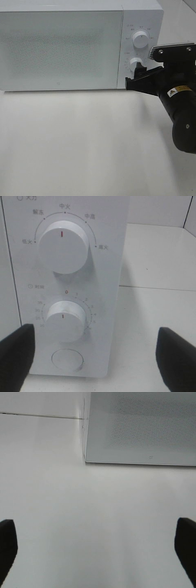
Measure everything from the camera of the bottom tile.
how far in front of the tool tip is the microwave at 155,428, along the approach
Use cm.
Moving straight along its axis, the tool tip reaches the level of the microwave at 155,428 after 36.7 centimetres.

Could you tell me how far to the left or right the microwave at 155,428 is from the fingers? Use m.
The arm's lateral step to align the jaws with the microwave at 155,428 is 0.138 metres to the right.

